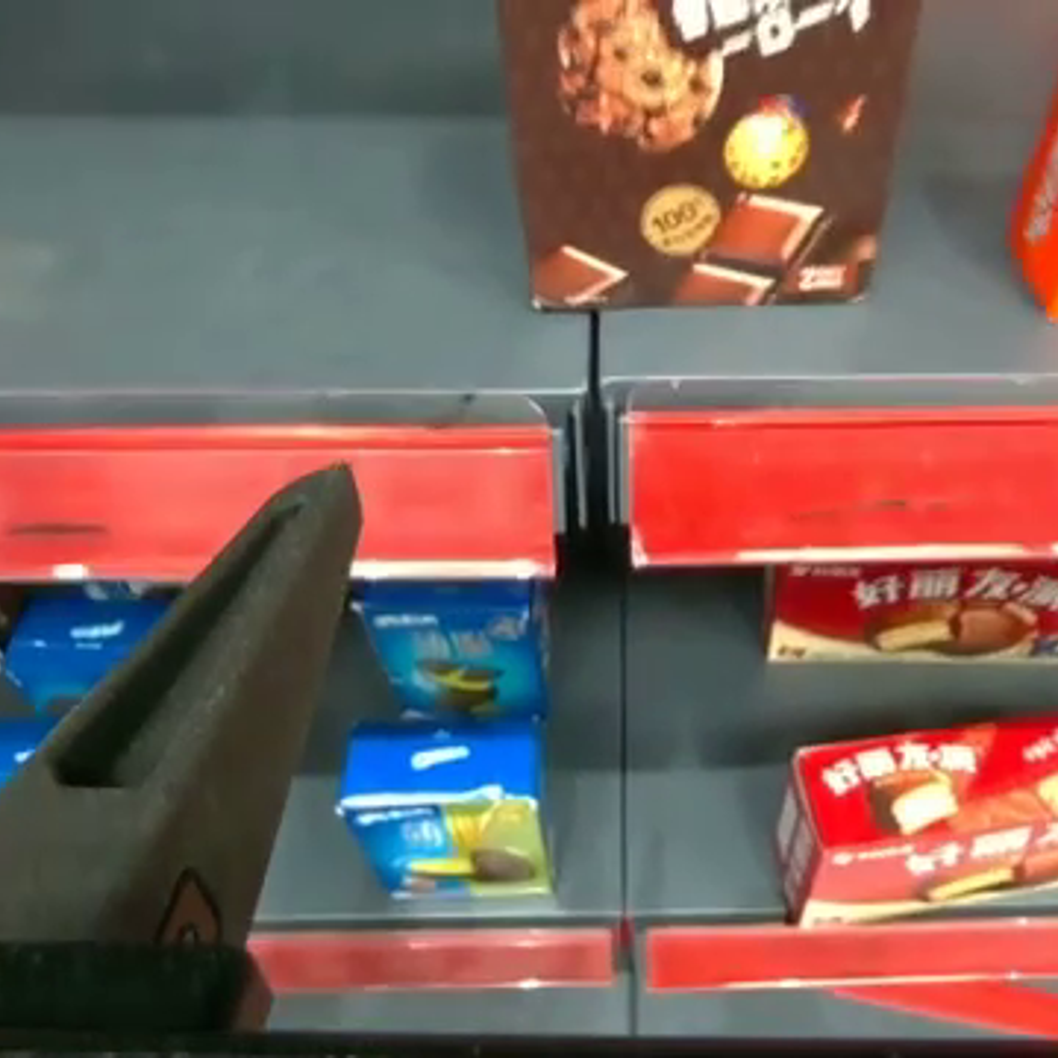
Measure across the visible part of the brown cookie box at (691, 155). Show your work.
Real span ~ 9.1 cm
Edge pixels: (512, 155), (894, 155)
Apparent span = 894 - 512 = 382 px
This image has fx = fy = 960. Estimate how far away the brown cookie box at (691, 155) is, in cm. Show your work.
Depth = focal length * real span / apparent span = 960 * 9.1 / 382 = 22.9 cm
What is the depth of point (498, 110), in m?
0.332
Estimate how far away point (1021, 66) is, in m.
0.345
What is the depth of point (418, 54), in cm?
35.5
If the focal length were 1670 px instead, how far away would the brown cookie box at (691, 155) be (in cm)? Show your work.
Depth = focal length * real span / apparent span = 1670 * 9.1 / 382 = 39.8 cm
